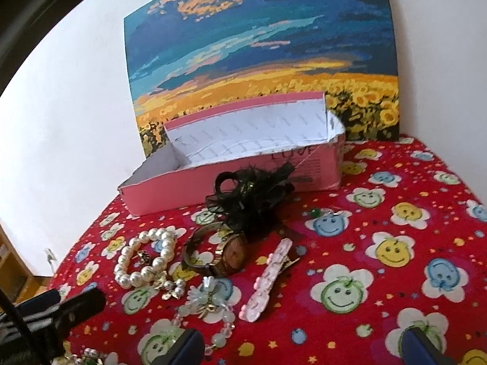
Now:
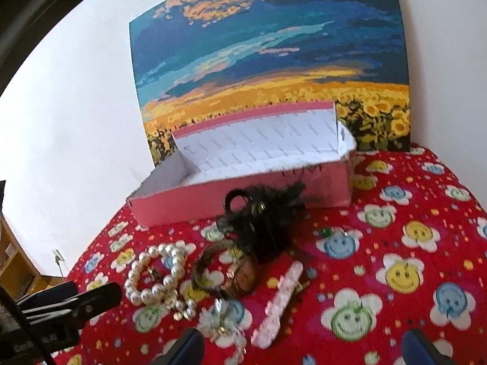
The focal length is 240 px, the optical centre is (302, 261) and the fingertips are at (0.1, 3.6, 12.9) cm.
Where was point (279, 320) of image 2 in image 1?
[268, 294]
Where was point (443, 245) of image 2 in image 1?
[433, 224]
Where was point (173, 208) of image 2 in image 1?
[163, 194]
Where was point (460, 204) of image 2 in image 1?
[450, 187]
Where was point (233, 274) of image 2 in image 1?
[221, 250]
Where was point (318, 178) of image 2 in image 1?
[307, 160]
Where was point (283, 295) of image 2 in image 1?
[272, 269]
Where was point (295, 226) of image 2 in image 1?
[284, 208]
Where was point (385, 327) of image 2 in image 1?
[377, 300]
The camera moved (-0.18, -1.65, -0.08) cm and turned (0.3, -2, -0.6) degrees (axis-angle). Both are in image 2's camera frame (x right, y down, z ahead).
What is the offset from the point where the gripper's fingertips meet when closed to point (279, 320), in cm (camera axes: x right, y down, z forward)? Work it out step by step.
Same point in image 1: (268, 294)
Lens distortion: small
Without the rotation = (268, 294) rotated by (-0.3, 2, 0.6) degrees = (276, 295)
Disparity in y = 295 - 320 = -25 px
Pixels from centre = 295 - 261 = 34 px
Depth = (focal length * move down - pixels from centre * move ahead) / disparity = (240 * (-1.65) - 34 * (-0.08)) / (-25) = (-396 - (-2.72)) / (-25) = -393.28 / (-25) = 15.7 cm
Right of the camera = (x - centre x) * depth / focal length = (279 - 302) * 15.7 / 240 = -1.5 cm
Down from the camera = (y - centre y) * depth / focal length = (320 - 261) * 15.7 / 240 = 3.9 cm
Offset = (right, down, depth) - fingertips = (-1.5, 3.9, 15.7) - (0.1, 3.6, 12.9) = (-1.6, 0.3, 2.8) cm
Is that point where the fingertips would close? no
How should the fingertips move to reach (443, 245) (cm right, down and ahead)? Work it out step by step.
Same point in image 1: (433, 224)
Lens distortion: too large to triangulate
Depth by eye: about 18.2 cm
Right of the camera: about 12.2 cm
Down from the camera: about -1.3 cm
Offset = (right, down, depth) - fingertips = (12.2, -1.3, 18.2) - (0.1, 3.6, 12.9) = (12.1, -4.9, 5.3) cm
Is that point where the fingertips would close? no
